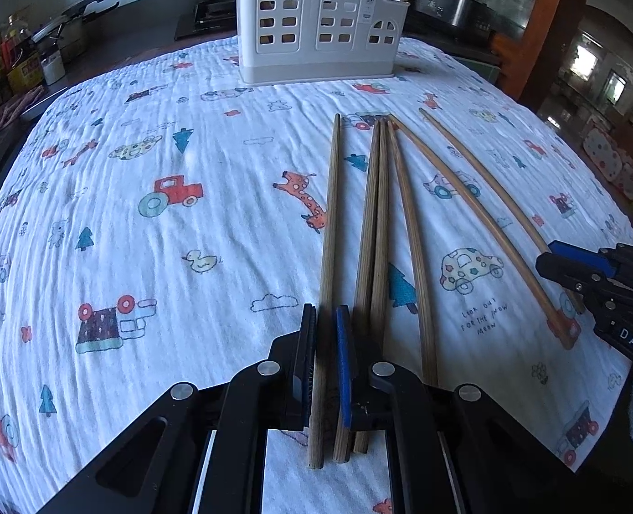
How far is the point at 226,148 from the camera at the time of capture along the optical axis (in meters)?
0.189

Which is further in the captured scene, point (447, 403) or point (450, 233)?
point (450, 233)

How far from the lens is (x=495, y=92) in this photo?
349 mm

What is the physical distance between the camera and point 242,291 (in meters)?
0.133

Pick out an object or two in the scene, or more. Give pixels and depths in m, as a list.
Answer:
- white cloth [141, 222]: 0.148 m
- white utensil holder [319, 24]: 0.209 m

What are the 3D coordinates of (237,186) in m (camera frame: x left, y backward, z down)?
(0.050, -0.169, -0.044)

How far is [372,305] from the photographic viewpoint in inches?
5.16

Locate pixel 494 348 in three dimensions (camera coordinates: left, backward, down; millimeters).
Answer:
(-94, -122, 50)

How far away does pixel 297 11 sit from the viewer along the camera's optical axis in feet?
0.631

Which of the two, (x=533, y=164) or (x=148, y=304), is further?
(x=533, y=164)

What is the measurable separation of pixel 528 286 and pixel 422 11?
1124mm

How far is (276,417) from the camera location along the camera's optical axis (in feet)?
0.222

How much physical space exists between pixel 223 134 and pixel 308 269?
13.7cm

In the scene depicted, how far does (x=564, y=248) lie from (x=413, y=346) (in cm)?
14.1

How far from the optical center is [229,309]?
127 mm

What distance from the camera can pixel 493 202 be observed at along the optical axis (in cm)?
18.2

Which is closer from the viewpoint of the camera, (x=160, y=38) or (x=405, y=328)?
(x=405, y=328)

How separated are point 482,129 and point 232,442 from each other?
13.10 inches
